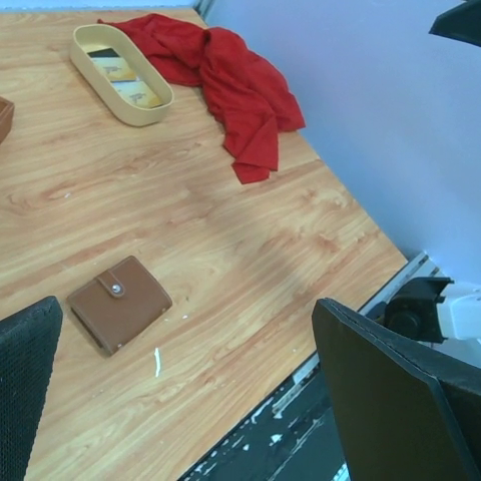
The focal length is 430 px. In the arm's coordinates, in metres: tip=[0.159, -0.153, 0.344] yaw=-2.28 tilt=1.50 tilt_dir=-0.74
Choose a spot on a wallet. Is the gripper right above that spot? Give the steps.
Wallet: pixel (122, 300)
Spot straight below the gripper: (43, 452)
Error right in the picture ≈ 0.053 m
Error up in the picture ≈ 0.163 m
Picture right, in the arm's axes = (cos(yaw), sin(yaw)) = (cos(-2.28), sin(-2.28)) = (-0.651, -0.759)
Picture up, in the arm's axes = (-sin(yaw), cos(yaw)) = (0.759, -0.651)
Move = error right × picture right + error up × picture up = 0.053 × (-0.651, -0.759) + 0.163 × (0.759, -0.651) = (0.089, -0.146) m
New position = tip + move = (0.159, -0.153) + (0.089, -0.146) = (0.248, -0.299) m
Distance to move = √(0.089² + (-0.146)²) = 0.171 m
Lined up (within 0.02 m)? 0.171 ≥ 0.02, so no
